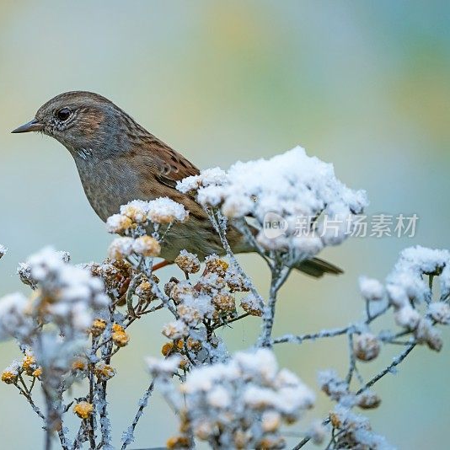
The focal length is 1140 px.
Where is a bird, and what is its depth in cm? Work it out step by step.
Pixel: (135, 172)
Endpoints: (41, 106), (340, 273)
Size in the image = √((340 - 41)² + (273 - 106)²) = 342 px
Real size ≈ 13.2 cm
Distance from the camera = focal length · real size / size in the image = 1140 · 13.2 / 342 = 44.0 cm
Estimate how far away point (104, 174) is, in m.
0.438
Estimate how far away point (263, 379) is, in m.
0.263
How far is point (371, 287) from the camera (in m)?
0.273
